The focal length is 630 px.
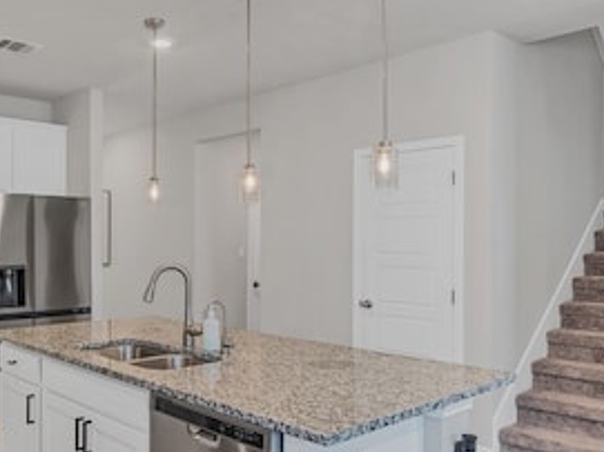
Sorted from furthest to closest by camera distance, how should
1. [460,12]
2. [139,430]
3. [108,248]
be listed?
[108,248]
[460,12]
[139,430]

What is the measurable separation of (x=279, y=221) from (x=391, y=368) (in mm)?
2889

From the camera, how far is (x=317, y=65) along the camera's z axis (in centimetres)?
462

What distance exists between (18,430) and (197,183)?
3597mm

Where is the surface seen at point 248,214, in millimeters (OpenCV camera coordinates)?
(-556, -109, 6194)

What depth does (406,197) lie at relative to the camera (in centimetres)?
443

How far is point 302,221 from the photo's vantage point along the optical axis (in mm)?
5047

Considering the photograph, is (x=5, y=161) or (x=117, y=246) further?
(x=117, y=246)

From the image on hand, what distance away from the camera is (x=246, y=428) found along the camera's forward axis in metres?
1.85

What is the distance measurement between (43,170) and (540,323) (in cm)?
394

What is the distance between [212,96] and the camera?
18.2 ft

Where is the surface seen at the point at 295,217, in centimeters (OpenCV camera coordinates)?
(-9, -7, 510)

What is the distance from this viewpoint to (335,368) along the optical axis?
2412 millimetres

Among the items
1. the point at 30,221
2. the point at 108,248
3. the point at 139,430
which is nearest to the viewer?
the point at 139,430

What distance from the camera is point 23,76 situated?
459 cm

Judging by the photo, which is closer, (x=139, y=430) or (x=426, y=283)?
(x=139, y=430)

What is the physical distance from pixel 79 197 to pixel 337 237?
210 centimetres

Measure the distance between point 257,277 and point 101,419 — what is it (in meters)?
3.78

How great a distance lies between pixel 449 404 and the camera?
2.04m

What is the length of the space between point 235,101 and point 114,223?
2435mm

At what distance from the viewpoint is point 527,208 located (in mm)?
4478

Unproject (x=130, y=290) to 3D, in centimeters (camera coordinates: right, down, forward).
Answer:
(-197, 74, 698)

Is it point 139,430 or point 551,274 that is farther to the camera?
point 551,274
